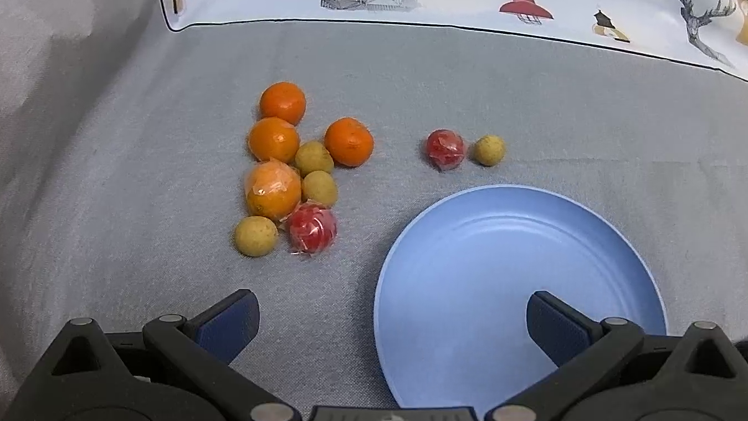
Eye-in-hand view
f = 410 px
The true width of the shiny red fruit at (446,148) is 3 cm.
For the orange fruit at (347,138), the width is 3 cm.
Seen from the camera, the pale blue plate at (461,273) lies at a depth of 27 cm.
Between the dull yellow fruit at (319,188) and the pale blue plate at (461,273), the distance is 11 cm.
